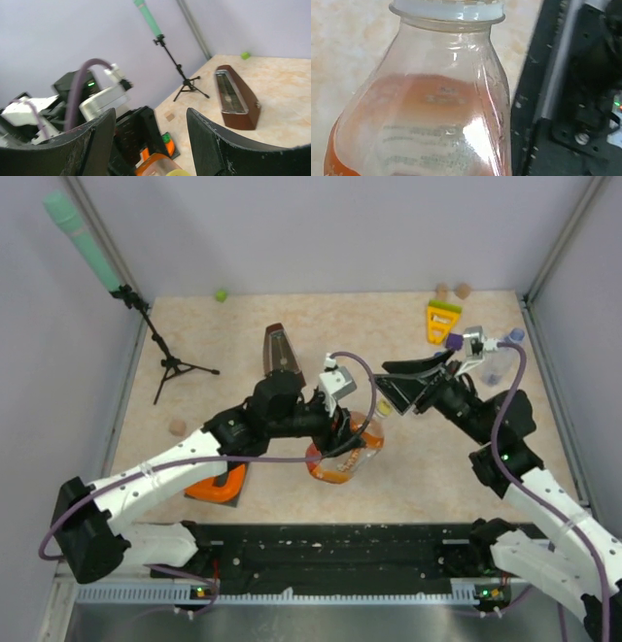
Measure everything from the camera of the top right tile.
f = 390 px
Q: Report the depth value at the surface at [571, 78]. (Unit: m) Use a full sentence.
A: The estimated depth of the surface at [571, 78] from the camera is 0.478 m.
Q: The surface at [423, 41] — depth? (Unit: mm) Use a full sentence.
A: From where the picture was taken, the surface at [423, 41] is about 100 mm away.
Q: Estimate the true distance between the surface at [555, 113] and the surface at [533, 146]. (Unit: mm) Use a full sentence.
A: The actual distance between the surface at [555, 113] and the surface at [533, 146] is close to 49 mm.
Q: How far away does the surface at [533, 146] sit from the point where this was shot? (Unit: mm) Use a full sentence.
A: The surface at [533, 146] lies at roughly 437 mm from the camera.
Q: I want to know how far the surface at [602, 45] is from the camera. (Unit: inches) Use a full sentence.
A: Looking through the camera, the surface at [602, 45] is about 17.4 in away.
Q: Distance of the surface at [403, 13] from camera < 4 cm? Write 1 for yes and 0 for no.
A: 0
